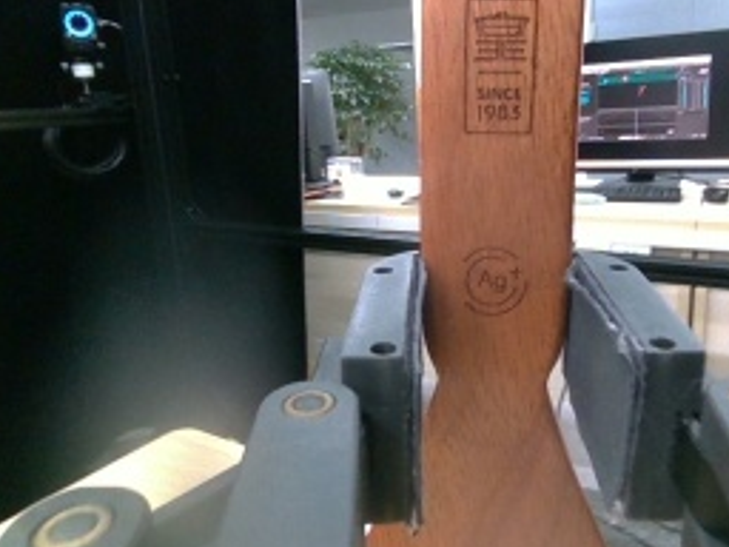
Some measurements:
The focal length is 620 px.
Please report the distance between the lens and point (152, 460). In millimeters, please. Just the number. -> 745
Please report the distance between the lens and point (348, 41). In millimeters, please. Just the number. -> 5901
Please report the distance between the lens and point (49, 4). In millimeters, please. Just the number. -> 1518
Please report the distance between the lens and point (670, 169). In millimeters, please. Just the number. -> 1736
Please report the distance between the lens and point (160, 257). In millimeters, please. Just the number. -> 1733
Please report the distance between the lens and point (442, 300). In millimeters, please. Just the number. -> 100
